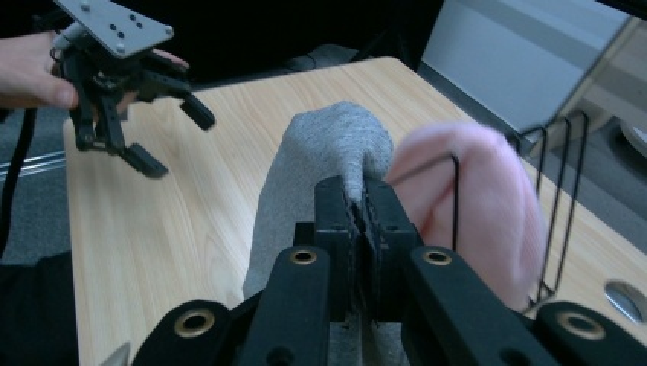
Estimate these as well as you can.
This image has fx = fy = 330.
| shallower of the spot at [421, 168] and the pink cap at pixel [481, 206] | the pink cap at pixel [481, 206] |
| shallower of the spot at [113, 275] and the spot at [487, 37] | the spot at [113, 275] |
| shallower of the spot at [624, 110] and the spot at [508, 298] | the spot at [508, 298] |
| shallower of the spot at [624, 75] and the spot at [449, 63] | the spot at [624, 75] |
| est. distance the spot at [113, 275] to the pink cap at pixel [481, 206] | 33.7cm |
